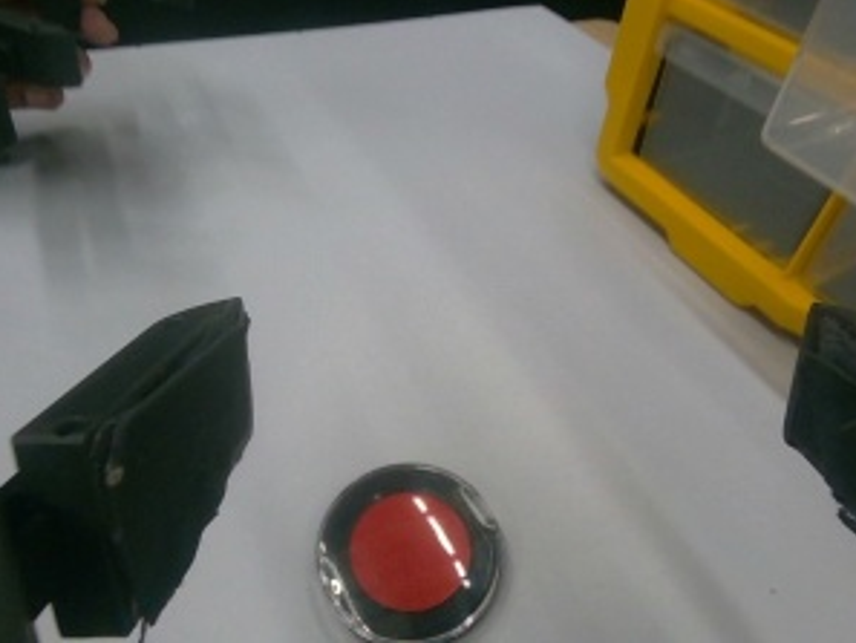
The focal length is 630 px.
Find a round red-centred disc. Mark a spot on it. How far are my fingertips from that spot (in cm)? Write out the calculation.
Where the fingertips would meet: at (504, 333), depth: about 11.2 cm
Round red-centred disc: at (407, 552), depth: about 20.7 cm
Forward = object depth - fingertip depth = 20.7 - 11.2 = 9.5 cm
Right of the fingertips: about -2.4 cm
Down from the fingertips: about 7.8 cm
Distance = sqrt(forward^2 + right^2 + down^2) = sqrt(9.5^2 + (-2.4)^2 + 7.8^2) = 12.5 cm
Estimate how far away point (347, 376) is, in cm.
26.7
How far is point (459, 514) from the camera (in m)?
0.217
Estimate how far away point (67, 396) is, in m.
0.067
